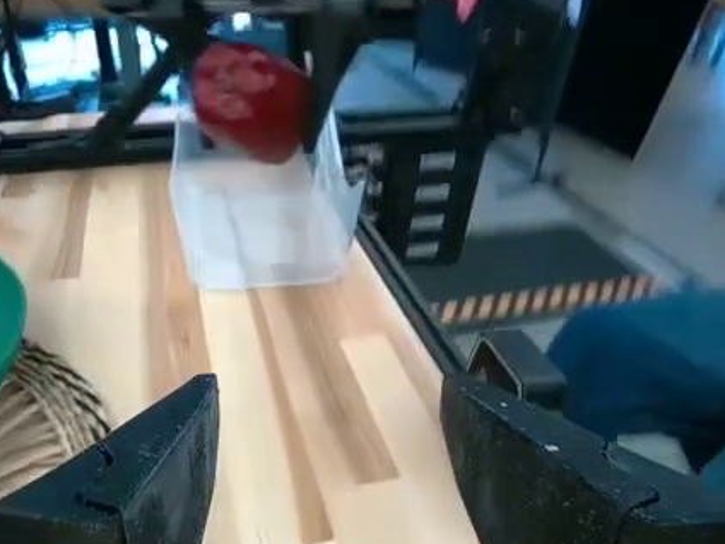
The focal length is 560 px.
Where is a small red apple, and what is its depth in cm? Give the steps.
Location: (250, 86)
Edge pixels: (194, 75), (302, 123)
Size in the image = √((302 − 194)² + (123 − 75)²) = 118 px
Physical size ≈ 6.1 cm
Distance from the camera = focal length × physical size ÷ size in the image = 560 × 6.1 ÷ 118 = 28.9 cm
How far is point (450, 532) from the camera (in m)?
0.265
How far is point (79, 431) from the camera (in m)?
0.307
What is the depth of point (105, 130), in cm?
59.4
